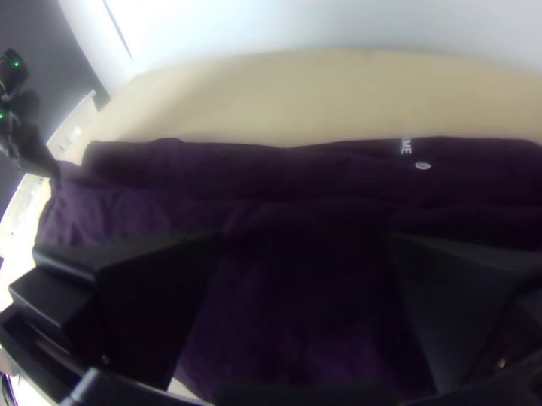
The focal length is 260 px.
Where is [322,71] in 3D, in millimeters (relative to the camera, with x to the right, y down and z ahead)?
(62, -165, 289)

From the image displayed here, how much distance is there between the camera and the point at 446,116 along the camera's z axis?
18.9 centimetres

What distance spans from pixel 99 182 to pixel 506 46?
694 millimetres

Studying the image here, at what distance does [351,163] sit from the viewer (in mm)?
137

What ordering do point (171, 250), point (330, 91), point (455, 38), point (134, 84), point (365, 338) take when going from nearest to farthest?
point (171, 250) < point (365, 338) < point (330, 91) < point (455, 38) < point (134, 84)

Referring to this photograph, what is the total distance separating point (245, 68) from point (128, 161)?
0.735 ft

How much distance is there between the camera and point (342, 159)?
0.460 ft

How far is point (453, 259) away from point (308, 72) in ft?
0.986

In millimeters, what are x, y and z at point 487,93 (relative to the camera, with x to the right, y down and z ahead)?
(230, -113, 186)

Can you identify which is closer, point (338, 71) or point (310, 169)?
point (310, 169)

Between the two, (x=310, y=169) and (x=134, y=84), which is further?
(x=134, y=84)

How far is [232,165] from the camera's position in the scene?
193 millimetres

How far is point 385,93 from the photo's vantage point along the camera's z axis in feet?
0.756

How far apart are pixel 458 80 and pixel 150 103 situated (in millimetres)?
475

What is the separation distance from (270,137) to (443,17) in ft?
1.333

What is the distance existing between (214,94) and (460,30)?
452 millimetres

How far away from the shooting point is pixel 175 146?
0.245 m

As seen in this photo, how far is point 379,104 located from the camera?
0.733 ft

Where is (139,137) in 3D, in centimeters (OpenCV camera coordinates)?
(-19.8, -8.9, 34.0)

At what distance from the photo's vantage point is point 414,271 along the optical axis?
0.252ft

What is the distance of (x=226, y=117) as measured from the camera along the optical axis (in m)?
0.290

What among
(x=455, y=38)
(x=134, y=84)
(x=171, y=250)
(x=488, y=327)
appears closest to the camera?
(x=488, y=327)

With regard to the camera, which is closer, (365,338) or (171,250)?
(171,250)
